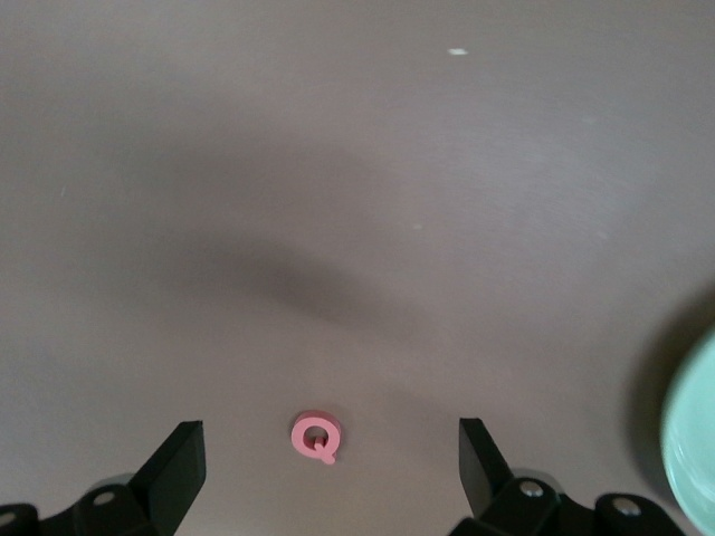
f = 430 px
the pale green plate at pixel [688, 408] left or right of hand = right
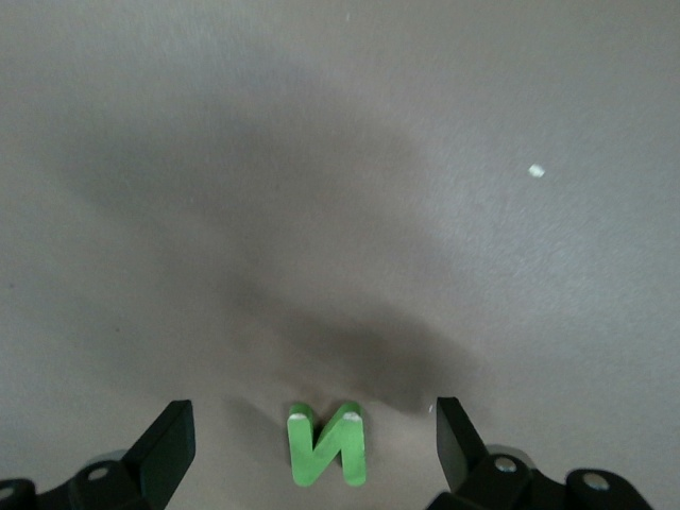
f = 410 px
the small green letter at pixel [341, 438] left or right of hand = right
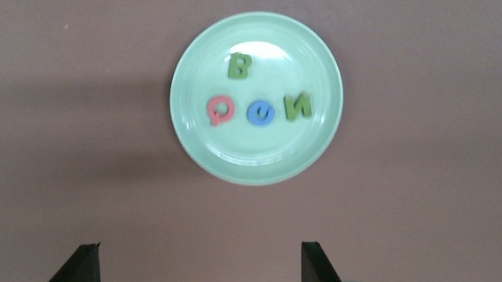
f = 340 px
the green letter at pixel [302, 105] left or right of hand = right
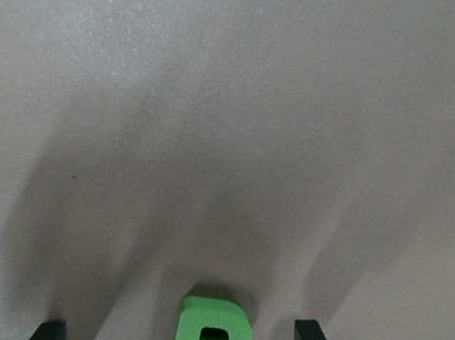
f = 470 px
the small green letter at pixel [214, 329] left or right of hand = right
